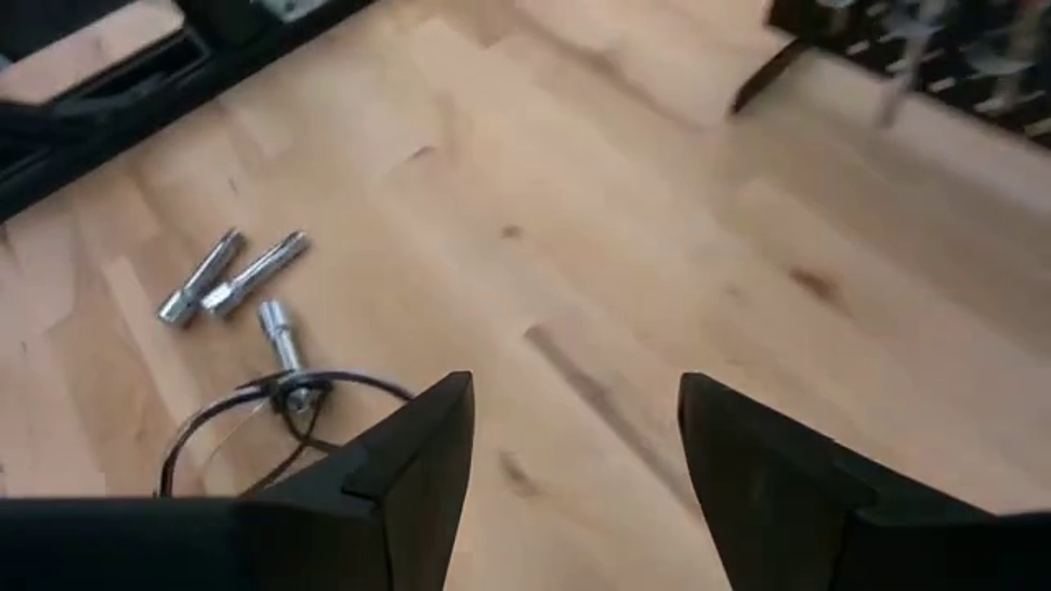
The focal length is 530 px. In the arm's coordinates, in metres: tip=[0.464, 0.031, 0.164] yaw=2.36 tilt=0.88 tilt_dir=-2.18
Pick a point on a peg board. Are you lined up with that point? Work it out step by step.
Peg board: at (950, 82)
Where the gripper would land if it went straight down: (616, 500)
Offset right in the picture ≈ 0.197 m
Offset up in the picture ≈ 0.207 m
Picture right, in the arm's axes = (cos(yaw), sin(yaw)) = (cos(2.36), sin(2.36)) = (-0.710, 0.704)
Picture up, in the arm's axes = (-sin(yaw), cos(yaw)) = (-0.704, -0.710)
Move = offset right × picture right + offset up × picture up = 0.197 × (-0.710, 0.704) + 0.207 × (-0.704, -0.710) = (-0.286, -0.008) m
New position = tip + move = (0.464, 0.031) + (-0.286, -0.008) = (0.178, 0.023) m
Length of the move = √((-0.286)² + (-0.008)²) = 0.286 m
Lined up (within 0.02 m)? 0.286 ≥ 0.02, so no
